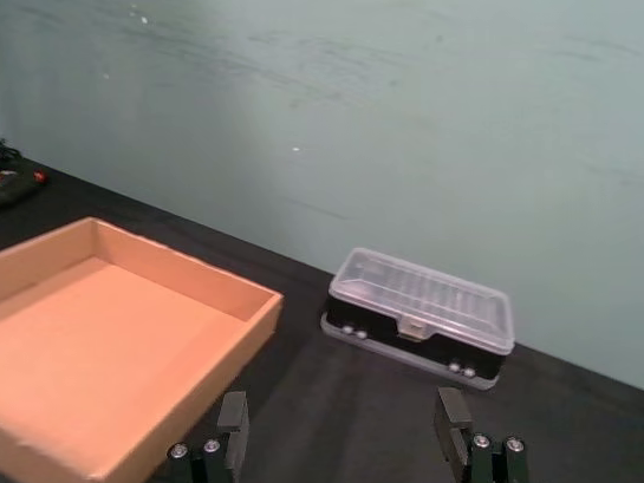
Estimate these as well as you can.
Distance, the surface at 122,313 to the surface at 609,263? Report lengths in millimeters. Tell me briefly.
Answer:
approx 630 mm
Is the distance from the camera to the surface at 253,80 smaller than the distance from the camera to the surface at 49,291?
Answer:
No.
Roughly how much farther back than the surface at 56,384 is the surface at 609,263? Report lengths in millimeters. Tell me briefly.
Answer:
Estimated 358 mm.
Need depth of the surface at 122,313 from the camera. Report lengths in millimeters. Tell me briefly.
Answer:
The depth is 376 mm.
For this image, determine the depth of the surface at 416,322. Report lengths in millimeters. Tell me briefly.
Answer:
384 mm or so.
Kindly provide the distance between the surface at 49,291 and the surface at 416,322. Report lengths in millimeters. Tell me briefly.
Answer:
I get 307 mm.
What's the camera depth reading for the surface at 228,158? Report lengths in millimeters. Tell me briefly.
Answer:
It's about 819 mm away.
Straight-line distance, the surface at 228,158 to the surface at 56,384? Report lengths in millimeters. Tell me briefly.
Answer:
About 573 mm apart.
